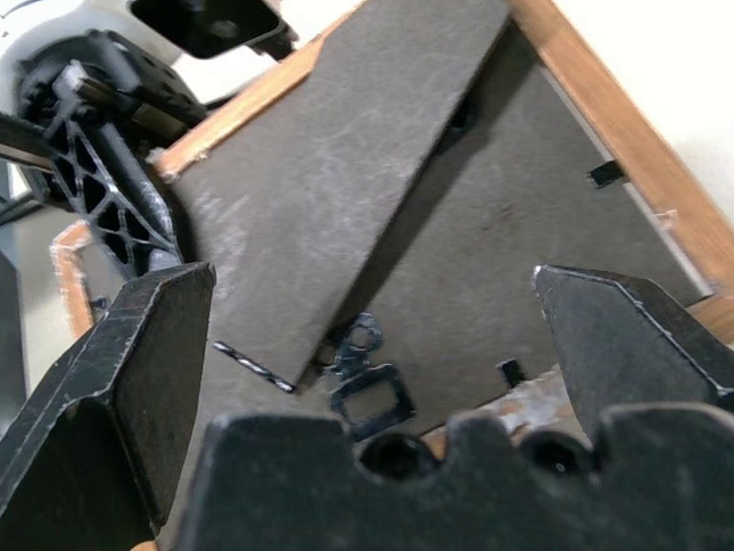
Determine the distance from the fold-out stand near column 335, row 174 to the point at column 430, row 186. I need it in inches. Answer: My estimate is 1.0 inches.
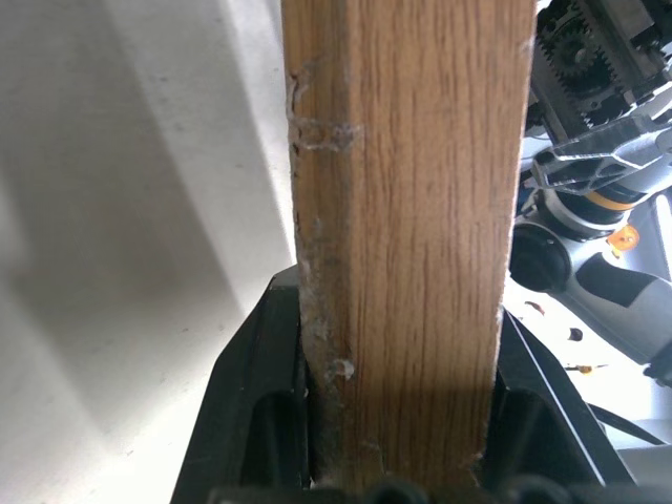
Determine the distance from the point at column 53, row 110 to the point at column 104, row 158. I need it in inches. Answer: My estimate is 0.6 inches.
